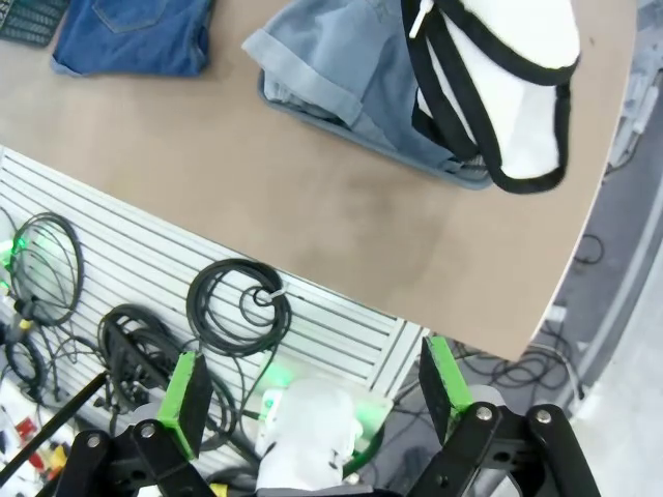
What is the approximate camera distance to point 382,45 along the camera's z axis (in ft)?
0.956

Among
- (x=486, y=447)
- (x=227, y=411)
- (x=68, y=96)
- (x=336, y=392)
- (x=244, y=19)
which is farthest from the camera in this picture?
(x=227, y=411)

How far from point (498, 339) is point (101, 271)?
0.695 metres

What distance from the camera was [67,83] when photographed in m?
0.428

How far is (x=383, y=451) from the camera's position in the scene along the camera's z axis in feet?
5.031

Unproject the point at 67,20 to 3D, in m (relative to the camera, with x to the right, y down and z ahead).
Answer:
(-0.383, -0.347, 0.365)

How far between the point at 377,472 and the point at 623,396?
1141 millimetres

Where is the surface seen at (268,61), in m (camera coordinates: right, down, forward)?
(-0.050, -0.159, 0.272)

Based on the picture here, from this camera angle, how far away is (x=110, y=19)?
375 millimetres

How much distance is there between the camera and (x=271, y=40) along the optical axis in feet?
0.878

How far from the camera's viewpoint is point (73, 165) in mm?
452

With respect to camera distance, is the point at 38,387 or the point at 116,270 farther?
the point at 38,387

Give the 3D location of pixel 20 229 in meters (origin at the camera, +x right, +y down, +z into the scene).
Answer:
(-0.660, -0.063, 0.599)

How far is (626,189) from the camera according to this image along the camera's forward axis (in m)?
1.183

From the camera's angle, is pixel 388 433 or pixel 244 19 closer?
pixel 244 19

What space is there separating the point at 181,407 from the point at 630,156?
171.6cm

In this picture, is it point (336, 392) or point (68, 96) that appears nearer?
point (68, 96)

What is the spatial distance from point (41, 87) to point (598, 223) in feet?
5.653

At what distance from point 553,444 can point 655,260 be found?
171.2 centimetres

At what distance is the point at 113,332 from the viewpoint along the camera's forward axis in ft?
2.038

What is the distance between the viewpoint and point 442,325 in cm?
45.5

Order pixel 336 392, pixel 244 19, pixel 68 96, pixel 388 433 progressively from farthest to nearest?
pixel 388 433 → pixel 336 392 → pixel 68 96 → pixel 244 19

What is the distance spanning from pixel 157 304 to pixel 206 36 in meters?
0.464
